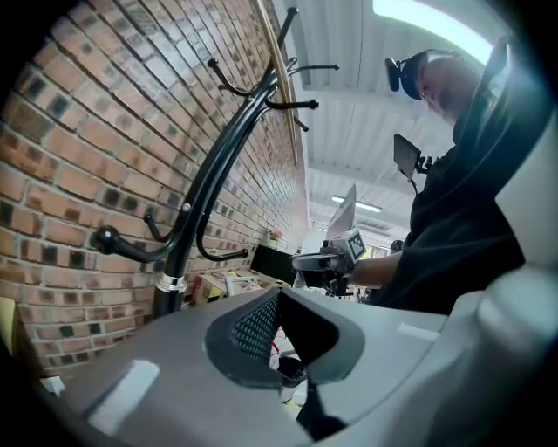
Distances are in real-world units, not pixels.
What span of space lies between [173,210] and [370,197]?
13.421ft

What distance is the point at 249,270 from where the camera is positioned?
1.074m

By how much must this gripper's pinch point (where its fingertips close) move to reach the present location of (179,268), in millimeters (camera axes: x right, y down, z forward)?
(-164, 17, 62)

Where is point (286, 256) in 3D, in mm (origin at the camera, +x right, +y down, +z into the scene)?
(71, 278, 1108)

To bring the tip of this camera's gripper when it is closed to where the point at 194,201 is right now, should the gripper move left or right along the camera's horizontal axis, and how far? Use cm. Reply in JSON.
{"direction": "left", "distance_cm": 13.2}

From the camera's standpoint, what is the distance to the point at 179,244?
170 mm

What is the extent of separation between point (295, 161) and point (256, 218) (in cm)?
105.8

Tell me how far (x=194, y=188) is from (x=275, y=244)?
1.224 meters

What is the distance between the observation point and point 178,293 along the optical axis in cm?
17.0

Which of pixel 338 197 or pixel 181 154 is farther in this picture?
pixel 338 197

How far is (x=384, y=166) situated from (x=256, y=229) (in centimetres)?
268.2

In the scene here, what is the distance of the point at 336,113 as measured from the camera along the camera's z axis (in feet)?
4.807

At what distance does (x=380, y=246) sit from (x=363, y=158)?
12.443 ft

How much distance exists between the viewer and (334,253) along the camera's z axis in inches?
11.43

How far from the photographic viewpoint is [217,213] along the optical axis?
616 millimetres

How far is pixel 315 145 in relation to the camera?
7.350ft

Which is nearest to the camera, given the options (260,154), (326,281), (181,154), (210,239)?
(326,281)

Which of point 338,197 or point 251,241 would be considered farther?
point 338,197

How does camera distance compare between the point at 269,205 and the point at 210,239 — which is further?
the point at 269,205

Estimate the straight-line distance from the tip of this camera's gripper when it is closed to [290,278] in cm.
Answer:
102.0

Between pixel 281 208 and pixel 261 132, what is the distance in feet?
3.084

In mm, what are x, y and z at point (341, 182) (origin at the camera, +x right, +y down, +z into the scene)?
(1640, -1071, 3125)

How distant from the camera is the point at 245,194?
80.3 cm

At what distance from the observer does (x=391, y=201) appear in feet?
9.437

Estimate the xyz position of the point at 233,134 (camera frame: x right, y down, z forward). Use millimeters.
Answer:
(-79, -156, 197)

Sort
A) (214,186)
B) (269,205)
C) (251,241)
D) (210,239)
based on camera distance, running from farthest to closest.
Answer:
1. (269,205)
2. (251,241)
3. (210,239)
4. (214,186)

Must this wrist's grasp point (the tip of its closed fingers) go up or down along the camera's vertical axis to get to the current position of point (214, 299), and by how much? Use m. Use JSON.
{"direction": "down", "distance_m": 0.291}
